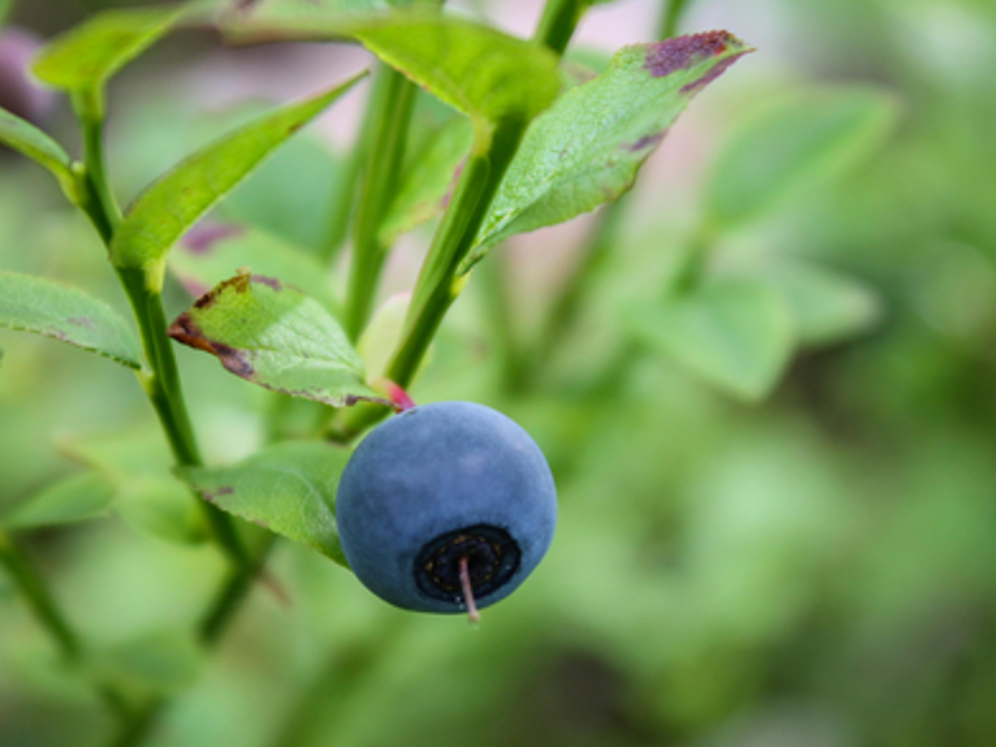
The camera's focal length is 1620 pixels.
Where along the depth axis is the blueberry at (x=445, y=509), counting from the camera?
0.055 m

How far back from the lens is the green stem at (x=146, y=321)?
0.058 m

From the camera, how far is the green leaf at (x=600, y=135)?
0.055 m

